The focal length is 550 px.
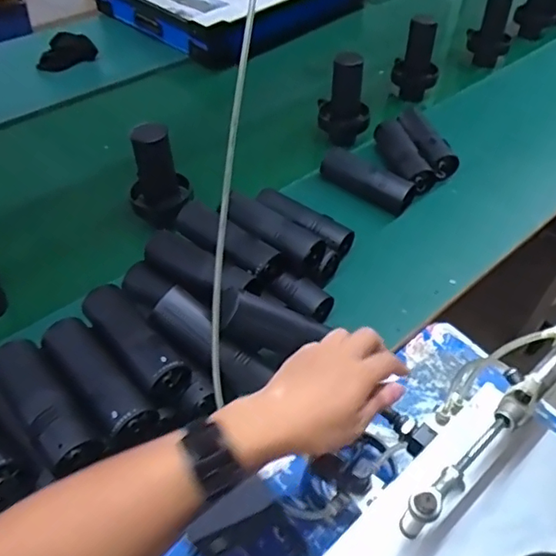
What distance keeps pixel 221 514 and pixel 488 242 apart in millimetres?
695

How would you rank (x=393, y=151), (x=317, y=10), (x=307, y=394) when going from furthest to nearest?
(x=317, y=10), (x=393, y=151), (x=307, y=394)

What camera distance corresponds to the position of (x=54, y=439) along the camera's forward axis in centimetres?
52.2

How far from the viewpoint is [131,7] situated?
141.3 centimetres

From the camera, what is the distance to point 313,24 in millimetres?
1553

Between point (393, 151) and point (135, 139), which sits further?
point (393, 151)

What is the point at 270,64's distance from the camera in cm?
144.5

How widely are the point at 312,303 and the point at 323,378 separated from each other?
0.986 ft

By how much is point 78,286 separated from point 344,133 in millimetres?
589

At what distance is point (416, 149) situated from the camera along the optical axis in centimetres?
97.9

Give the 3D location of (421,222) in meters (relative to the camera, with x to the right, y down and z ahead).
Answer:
(0.245, -0.094, 0.948)

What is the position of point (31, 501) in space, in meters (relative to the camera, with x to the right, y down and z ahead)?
(-0.174, 0.157, 0.382)

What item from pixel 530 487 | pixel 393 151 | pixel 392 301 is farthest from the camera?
pixel 393 151

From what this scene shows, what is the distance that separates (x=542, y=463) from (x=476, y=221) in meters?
0.529

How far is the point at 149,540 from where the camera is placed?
15.29 inches

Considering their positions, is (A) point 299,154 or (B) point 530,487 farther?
(A) point 299,154

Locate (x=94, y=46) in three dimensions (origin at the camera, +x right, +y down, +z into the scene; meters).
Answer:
(-0.436, -0.548, 1.293)

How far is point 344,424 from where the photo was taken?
17.56 inches

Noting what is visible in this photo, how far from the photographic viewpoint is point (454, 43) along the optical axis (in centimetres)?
214.8

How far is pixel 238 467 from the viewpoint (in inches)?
15.90

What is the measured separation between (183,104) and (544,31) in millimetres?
1009

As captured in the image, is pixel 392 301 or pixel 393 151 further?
pixel 393 151

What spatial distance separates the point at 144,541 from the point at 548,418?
539 millimetres
